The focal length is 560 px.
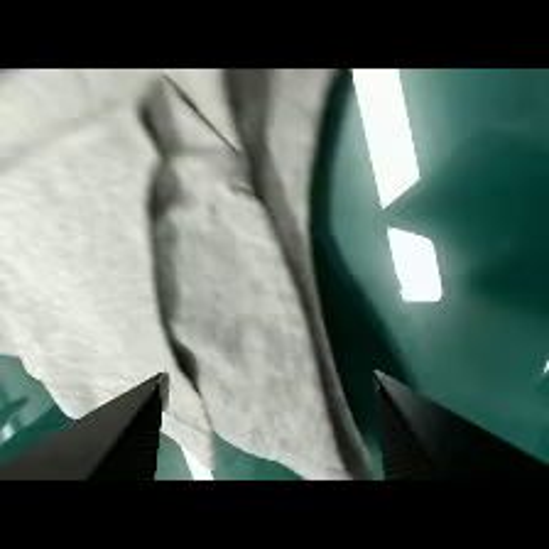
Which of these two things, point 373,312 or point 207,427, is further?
point 207,427

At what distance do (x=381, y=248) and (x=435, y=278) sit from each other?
0.022 m

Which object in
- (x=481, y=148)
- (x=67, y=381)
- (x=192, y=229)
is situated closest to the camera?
(x=481, y=148)

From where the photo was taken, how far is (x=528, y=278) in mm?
186

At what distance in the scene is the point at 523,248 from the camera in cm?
18.3

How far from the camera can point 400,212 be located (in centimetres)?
20.1

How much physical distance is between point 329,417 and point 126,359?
0.129 meters

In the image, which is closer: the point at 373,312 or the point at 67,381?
the point at 373,312

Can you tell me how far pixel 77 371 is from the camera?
36.2cm

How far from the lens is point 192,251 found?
25.3cm

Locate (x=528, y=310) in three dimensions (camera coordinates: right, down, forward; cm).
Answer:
(9.8, 0.2, 19.0)

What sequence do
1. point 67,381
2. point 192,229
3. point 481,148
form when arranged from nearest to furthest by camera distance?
point 481,148 → point 192,229 → point 67,381

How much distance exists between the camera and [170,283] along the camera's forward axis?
0.882 ft

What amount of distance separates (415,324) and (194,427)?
0.480 ft

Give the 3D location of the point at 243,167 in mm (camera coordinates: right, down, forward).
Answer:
(2, -54, 219)

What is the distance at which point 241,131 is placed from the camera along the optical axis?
8.42 inches

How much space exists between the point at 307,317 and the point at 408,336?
40mm

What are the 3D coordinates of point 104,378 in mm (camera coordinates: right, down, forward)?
(-83, 46, 347)

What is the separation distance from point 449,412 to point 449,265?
3.21 inches

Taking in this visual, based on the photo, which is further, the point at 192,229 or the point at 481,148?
the point at 192,229

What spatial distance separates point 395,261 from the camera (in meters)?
0.210

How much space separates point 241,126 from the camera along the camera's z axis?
0.213m
